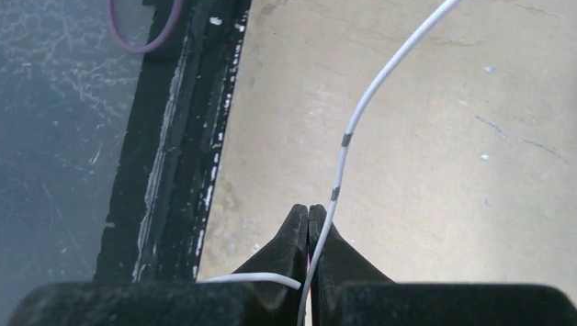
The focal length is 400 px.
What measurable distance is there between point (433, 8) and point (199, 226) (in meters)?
0.284

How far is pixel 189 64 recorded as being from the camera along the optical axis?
40.9 cm

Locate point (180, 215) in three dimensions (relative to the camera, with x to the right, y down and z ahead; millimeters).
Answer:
(-102, 50, 386)

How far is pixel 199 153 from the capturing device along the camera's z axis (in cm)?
39.0

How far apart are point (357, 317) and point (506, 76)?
32.8cm

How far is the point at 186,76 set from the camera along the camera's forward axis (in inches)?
16.08

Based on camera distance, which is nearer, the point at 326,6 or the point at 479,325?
the point at 479,325

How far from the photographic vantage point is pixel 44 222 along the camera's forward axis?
17.36 inches

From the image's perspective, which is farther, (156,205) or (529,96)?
(156,205)

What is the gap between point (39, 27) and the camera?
49.5cm

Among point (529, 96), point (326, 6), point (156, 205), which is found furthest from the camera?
point (156, 205)

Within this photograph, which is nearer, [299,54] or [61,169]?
[299,54]

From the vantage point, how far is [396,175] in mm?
323

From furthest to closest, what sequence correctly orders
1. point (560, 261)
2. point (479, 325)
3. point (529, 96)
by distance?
point (529, 96)
point (560, 261)
point (479, 325)

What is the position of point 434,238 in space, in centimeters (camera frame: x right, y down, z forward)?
(11.4, 5.9, 30.4)

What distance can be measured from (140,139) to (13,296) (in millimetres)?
224

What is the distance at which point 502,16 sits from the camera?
313mm

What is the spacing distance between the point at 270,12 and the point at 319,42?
63mm

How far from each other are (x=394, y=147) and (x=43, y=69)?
0.414m

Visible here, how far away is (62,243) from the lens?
16.82 inches

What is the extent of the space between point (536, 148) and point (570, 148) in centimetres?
2.3

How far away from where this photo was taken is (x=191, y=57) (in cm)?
41.0

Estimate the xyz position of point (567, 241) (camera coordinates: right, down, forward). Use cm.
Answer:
(20.0, 5.7, 27.1)
